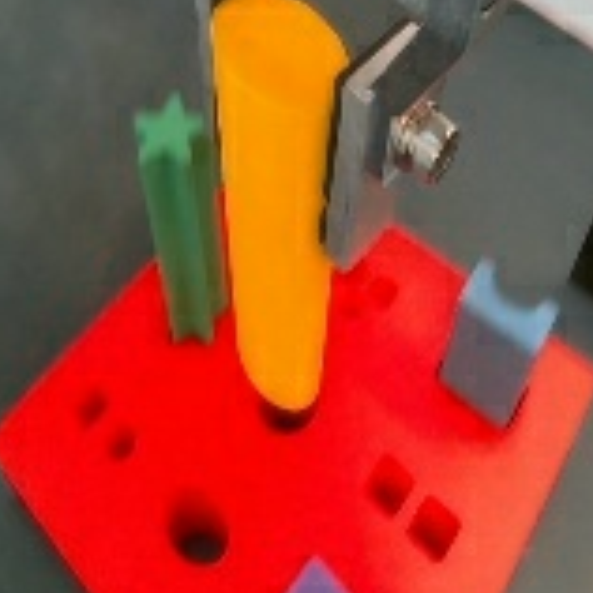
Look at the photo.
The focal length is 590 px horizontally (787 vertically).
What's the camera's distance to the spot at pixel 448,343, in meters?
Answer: It's about 0.30 meters away.
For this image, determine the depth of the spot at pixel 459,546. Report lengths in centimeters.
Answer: I'd say 27 centimeters.
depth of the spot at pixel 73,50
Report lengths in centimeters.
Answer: Roughly 37 centimeters from the viewpoint.
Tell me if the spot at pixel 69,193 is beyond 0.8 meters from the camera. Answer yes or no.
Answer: no
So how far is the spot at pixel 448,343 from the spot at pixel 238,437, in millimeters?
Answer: I get 111 millimeters.
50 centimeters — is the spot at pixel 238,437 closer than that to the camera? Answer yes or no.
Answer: yes
